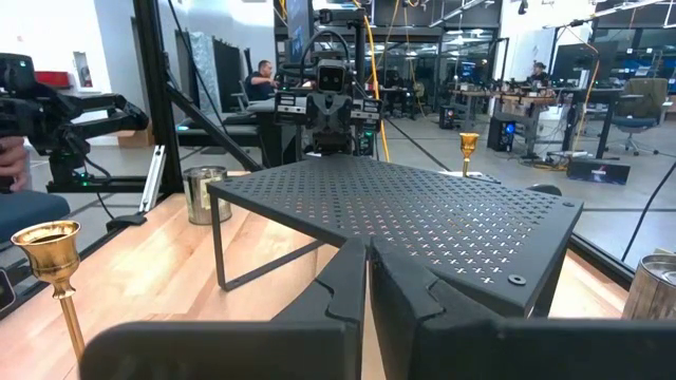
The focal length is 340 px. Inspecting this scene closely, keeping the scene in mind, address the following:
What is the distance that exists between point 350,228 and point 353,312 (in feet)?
0.685

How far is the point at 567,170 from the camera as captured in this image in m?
3.666

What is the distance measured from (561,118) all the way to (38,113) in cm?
482.3

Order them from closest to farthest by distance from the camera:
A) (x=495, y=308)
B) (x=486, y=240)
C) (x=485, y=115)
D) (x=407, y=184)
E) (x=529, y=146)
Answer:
(x=495, y=308) → (x=486, y=240) → (x=407, y=184) → (x=529, y=146) → (x=485, y=115)

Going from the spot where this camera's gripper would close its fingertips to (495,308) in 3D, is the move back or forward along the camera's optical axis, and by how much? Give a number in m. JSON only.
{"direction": "forward", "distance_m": 0.078}

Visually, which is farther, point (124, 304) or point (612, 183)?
point (612, 183)

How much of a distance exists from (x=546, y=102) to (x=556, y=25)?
146.7 centimetres

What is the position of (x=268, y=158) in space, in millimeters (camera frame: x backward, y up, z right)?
(-1189, 116, -230)

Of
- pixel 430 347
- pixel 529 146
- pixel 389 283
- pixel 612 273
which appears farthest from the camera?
pixel 529 146

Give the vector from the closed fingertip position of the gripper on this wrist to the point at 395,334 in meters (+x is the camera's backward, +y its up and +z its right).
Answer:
(0.028, -0.015, 0.004)

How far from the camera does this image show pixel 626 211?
9.359 ft

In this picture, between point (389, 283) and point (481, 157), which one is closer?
point (389, 283)

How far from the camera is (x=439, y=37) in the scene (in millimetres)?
4987

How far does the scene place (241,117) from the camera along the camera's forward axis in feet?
4.249

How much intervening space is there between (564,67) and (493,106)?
132.3cm

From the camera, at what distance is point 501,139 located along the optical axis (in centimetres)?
475.2

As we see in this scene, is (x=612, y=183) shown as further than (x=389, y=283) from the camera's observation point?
Yes

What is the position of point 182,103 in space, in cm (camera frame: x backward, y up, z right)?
(-69.8, 18.1, -31.3)

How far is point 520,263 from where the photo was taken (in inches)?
8.58

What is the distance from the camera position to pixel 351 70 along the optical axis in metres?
0.579

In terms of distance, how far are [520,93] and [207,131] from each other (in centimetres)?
460.4

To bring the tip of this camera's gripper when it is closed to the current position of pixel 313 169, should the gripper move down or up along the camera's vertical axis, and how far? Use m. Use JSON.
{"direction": "up", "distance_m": 0.048}

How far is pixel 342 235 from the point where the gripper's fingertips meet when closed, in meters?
0.148

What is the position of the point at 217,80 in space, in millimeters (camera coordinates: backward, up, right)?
(-4855, 1587, -1681)

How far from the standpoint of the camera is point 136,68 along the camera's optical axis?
15.561ft

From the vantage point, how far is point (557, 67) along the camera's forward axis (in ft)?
11.800

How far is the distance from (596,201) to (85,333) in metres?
3.745
